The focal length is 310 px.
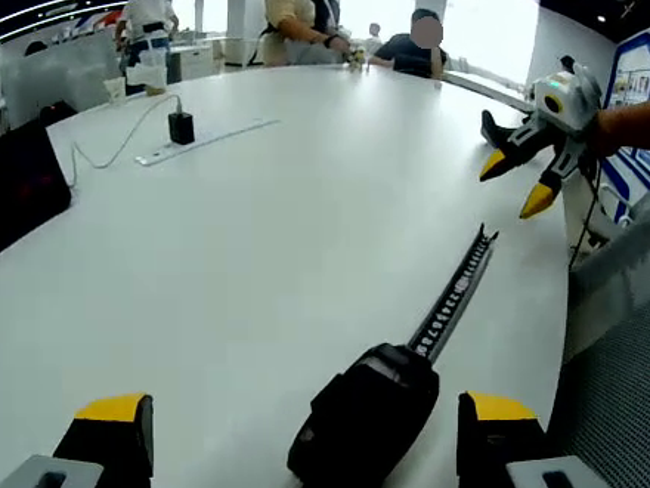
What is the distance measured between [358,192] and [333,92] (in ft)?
2.156

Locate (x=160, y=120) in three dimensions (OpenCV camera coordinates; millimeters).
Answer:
(-372, -284, 602)

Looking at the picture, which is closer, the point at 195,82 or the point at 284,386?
the point at 284,386

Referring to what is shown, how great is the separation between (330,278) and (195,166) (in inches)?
11.41

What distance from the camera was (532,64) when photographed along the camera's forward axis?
3.558 meters

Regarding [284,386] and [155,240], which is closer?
[284,386]

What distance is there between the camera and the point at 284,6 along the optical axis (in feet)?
3.984

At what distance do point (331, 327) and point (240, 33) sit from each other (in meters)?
6.268

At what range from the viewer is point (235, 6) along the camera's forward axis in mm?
4483

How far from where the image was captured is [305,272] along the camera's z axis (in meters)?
0.289

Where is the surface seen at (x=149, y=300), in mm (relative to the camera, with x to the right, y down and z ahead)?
(-151, 49, 238)

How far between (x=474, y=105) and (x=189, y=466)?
59.70 inches

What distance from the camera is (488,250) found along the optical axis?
33.3 centimetres

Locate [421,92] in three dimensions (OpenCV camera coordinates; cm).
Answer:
(41.9, -65.3, 119.2)

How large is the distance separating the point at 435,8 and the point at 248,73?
195.28 inches

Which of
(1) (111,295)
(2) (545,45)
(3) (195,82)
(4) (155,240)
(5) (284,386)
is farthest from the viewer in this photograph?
(2) (545,45)

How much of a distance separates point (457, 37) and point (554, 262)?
5.502 metres

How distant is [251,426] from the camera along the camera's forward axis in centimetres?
17.3

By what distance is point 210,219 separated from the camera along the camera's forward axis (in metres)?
0.336

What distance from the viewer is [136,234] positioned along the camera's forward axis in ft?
0.992

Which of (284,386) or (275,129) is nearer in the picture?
(284,386)

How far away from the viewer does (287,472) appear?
152 millimetres

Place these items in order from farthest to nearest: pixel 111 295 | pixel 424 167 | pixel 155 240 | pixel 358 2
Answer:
pixel 358 2 > pixel 424 167 > pixel 155 240 > pixel 111 295
